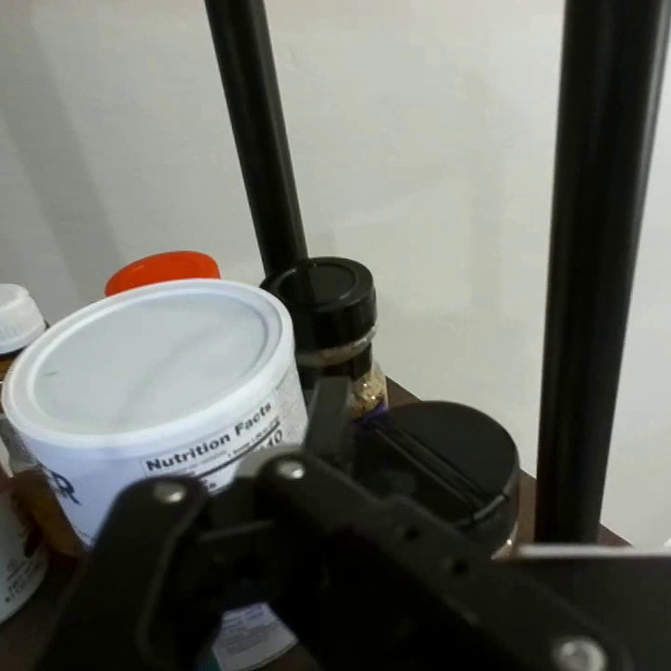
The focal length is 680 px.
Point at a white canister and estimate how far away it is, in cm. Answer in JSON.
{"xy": [150, 358], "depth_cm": 25.6}
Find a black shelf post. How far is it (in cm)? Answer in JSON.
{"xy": [600, 270], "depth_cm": 22.5}
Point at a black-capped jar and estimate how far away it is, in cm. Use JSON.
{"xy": [335, 308], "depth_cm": 29.2}
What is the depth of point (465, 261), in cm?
76.8
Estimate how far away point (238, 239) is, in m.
0.570
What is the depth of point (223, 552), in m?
0.112
